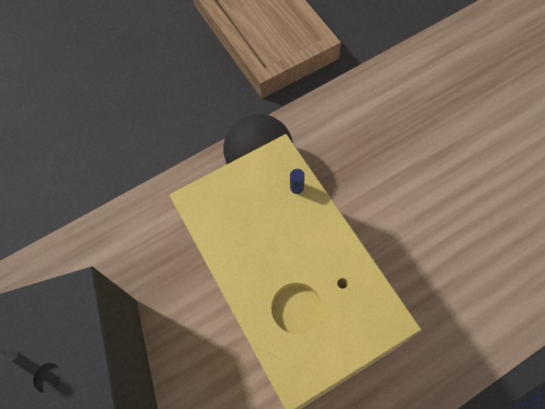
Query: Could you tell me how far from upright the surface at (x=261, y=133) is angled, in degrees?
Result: 80 degrees
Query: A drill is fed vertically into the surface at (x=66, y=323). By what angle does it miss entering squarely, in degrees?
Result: 0 degrees
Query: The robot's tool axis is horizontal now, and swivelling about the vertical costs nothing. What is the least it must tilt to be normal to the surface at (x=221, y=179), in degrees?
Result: 90 degrees
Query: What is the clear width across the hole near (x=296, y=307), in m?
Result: 0.022 meters
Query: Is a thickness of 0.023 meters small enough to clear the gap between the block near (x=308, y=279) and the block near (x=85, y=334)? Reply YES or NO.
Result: YES
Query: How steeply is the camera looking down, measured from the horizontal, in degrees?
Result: 66 degrees
